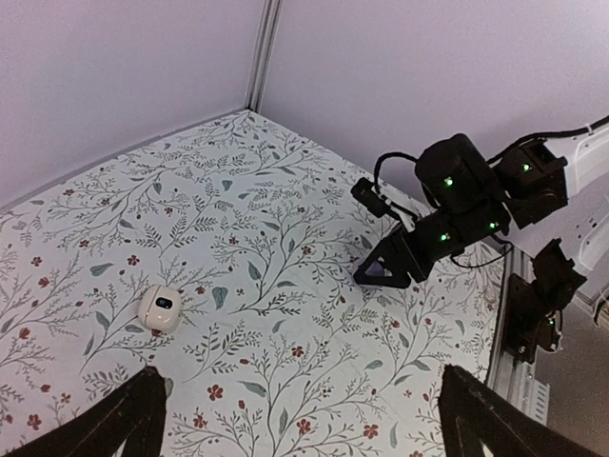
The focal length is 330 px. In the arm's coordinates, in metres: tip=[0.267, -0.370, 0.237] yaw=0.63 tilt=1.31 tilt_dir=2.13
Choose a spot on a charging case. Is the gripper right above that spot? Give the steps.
Charging case: pixel (162, 302)
Where the gripper would land: below the image
Error right in the image: about -0.103 m
Error up in the image: about 0.153 m
Image right, in the arm's axes = (cos(yaw), sin(yaw)) = (cos(0.63), sin(0.63)) = (0.808, 0.589)
Image up, in the arm's axes = (-sin(yaw), cos(yaw)) = (-0.589, 0.808)
Move = error right * image right + error up * image up = -0.103 * (0.808, 0.589) + 0.153 * (-0.589, 0.808) = (-0.173, 0.063) m
Goal = tip + move = (0.267, -0.370) + (-0.173, 0.063) = (0.094, -0.307) m
Distance to move = sqrt((-0.173)^2 + 0.063^2) = 0.184 m
Lined up (within 0.02 m)? 0.184 >= 0.02, so no
